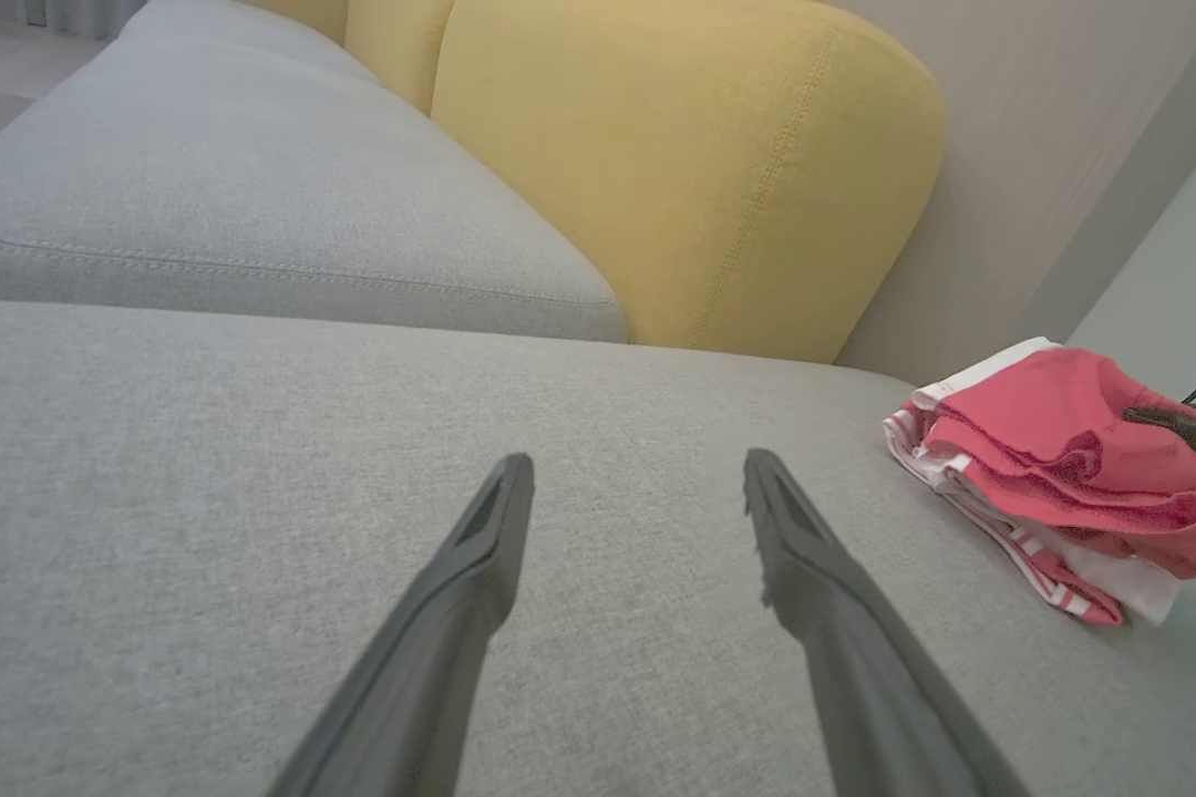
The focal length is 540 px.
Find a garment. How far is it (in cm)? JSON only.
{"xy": [1114, 513], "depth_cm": 25.5}
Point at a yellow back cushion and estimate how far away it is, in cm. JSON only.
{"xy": [710, 128], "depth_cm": 56.1}
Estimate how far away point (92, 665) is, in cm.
11.1
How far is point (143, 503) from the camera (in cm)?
14.8
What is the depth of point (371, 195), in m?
0.500
